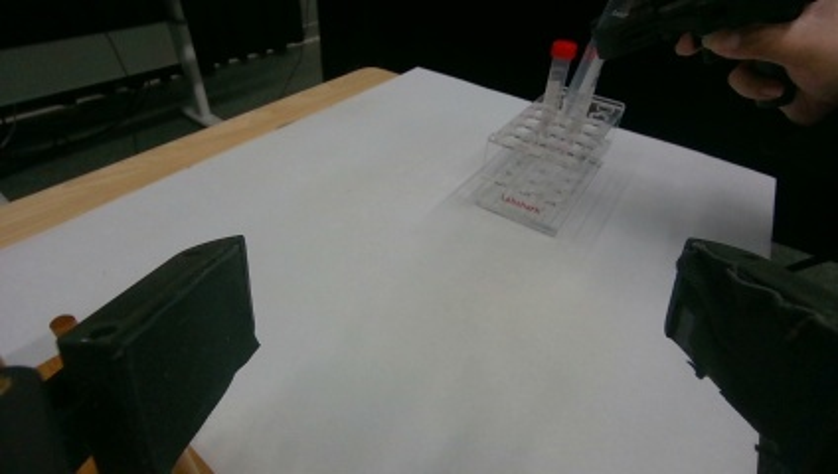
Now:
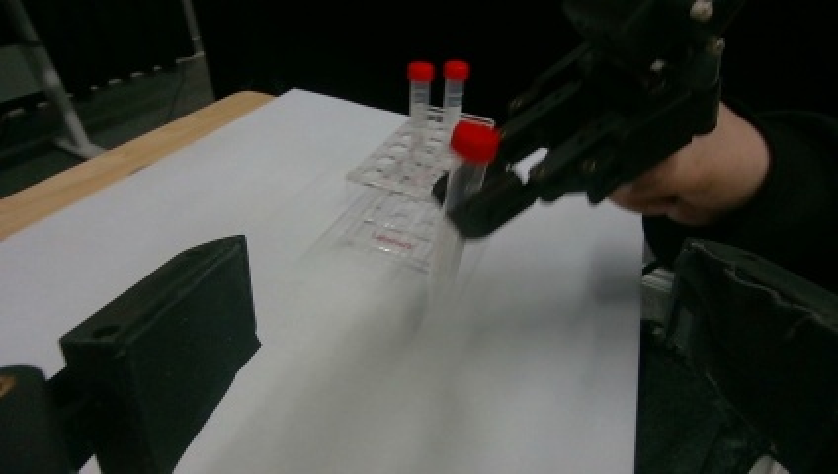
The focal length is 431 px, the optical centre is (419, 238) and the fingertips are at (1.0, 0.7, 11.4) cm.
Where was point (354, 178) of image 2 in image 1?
[494, 140]
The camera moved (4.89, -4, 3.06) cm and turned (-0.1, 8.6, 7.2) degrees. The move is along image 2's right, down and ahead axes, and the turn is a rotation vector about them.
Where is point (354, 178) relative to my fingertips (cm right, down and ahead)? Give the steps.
Match in image 1: (494, 140)
Lens distortion: small
With the camera's turn undone = (494, 140) rotated by (0.1, -8.6, -7.2) degrees = (416, 136)
Shift in x = 416 - 354 = 62 px
Pixels from centre = 416 - 419 = -3 px
Depth = (focal length * move right - pixels from centre * move ahead) / shift = (431 * 4.89 - (-3) * 3.06) / 62 = (2107.59 - (-9.18)) / 62 = 2116.77 / 62 = 34.1 cm
Right of the camera = (x - centre x) * depth / focal length = (354 - 419) * 34.1 / 431 = -5.1 cm
Down from the camera = (y - centre y) * depth / focal length = (178 - 238) * 34.1 / 431 = -4.7 cm
From the fingertips = (right, down, depth) - fingertips = (-5.1, -4.7, 34.1) - (1.0, 0.7, 11.4) = (-6.1, -5.4, 22.7) cm
Would the fingertips close on that exact spot? no
